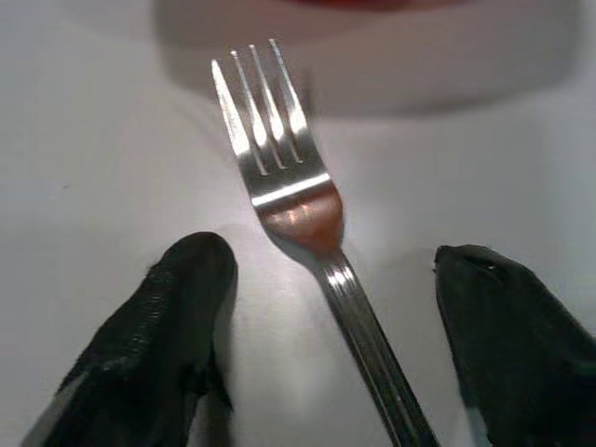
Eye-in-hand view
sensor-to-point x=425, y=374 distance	9.2 cm
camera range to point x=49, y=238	11.0 cm
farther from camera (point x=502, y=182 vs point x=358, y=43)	point x=358, y=43
